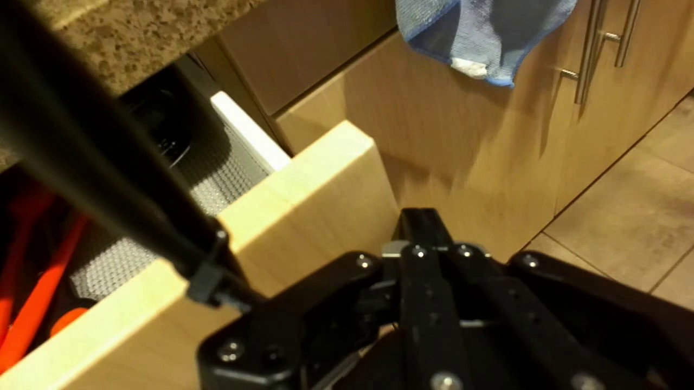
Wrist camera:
Prompt: need distance the light wooden drawer located at (309, 168) to the point at (516, 315)
Response: Around 8.4cm.

Prompt: Of the light wooden drawer located at (309, 168) and the point at (650, 56), which has the smaller depth?
Response: The light wooden drawer located at (309, 168).

Prompt: Camera distance of the point at (18, 214)?
Response: Around 31.1cm.

Prompt: How much distance separates the camera from the point at (669, 150)?
Response: Around 101.5cm.

